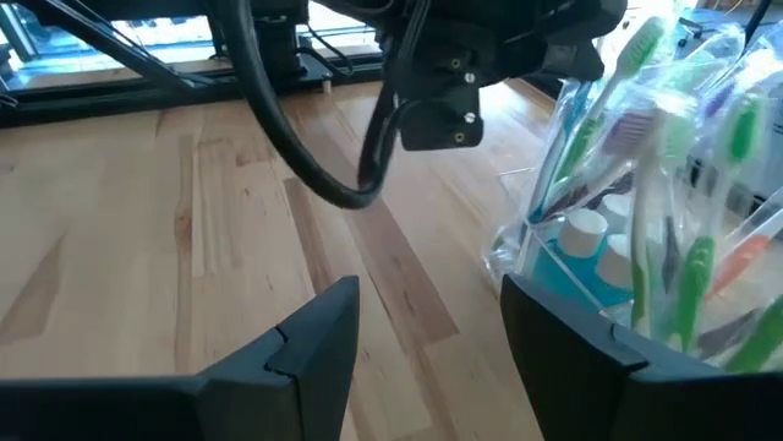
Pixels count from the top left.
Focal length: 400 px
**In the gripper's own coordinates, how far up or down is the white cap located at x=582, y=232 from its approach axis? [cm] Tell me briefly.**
The gripper should go 2.9 cm down.

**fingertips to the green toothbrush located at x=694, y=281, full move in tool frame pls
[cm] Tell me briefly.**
You'd move 12.6 cm right, 3.5 cm down and 6.5 cm forward.

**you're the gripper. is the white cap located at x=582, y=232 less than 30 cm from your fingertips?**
Yes.

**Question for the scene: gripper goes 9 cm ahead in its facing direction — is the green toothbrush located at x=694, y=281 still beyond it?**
No.

